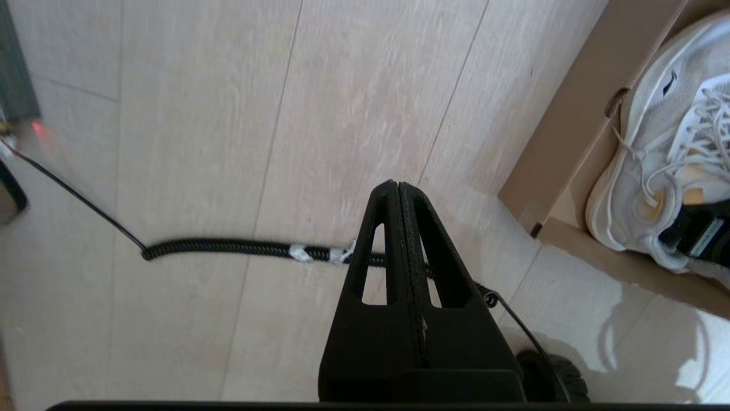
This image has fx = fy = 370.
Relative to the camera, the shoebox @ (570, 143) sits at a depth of 40.3 cm.
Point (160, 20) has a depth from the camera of 44.4 cm.
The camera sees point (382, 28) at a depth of 44.0 cm.
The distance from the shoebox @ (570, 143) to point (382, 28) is 25.1 cm.
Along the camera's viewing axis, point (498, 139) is 48.3 cm out.
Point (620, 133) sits 45.2 cm from the camera.
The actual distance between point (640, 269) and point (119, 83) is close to 69.4 cm.
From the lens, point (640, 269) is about 44.8 cm away.
